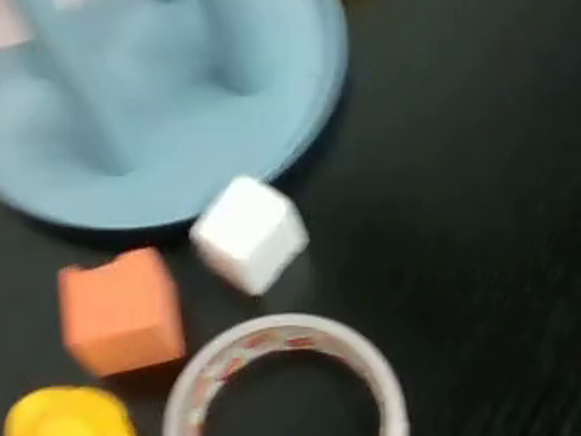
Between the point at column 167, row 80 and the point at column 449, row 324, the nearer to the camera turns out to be the point at column 449, row 324.
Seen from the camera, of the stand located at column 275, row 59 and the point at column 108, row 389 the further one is the stand located at column 275, row 59.
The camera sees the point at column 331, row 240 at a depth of 0.478 metres.
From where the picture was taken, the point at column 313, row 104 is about 0.516 metres away.
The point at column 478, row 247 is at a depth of 0.466 metres.
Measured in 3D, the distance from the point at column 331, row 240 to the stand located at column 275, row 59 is 0.106 metres.
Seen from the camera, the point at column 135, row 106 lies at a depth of 0.533 metres.
